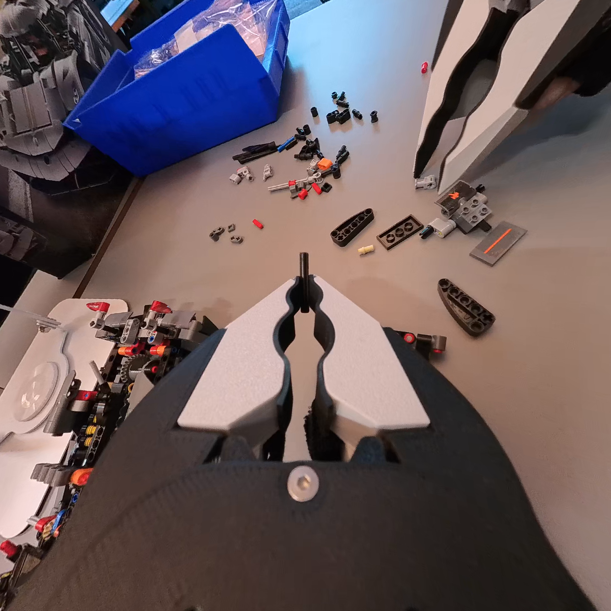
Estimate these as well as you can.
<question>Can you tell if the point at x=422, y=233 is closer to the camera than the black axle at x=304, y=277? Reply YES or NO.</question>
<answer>NO</answer>
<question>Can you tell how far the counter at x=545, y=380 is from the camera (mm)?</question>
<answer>That's 135 millimetres.</answer>
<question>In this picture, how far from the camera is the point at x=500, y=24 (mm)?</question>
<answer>That's 148 millimetres.</answer>
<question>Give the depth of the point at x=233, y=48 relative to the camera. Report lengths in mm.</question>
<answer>269 millimetres, roughly.</answer>
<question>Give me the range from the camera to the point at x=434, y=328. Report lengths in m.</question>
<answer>Around 0.166 metres.</answer>
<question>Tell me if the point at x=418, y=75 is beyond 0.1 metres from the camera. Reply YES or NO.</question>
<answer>YES</answer>
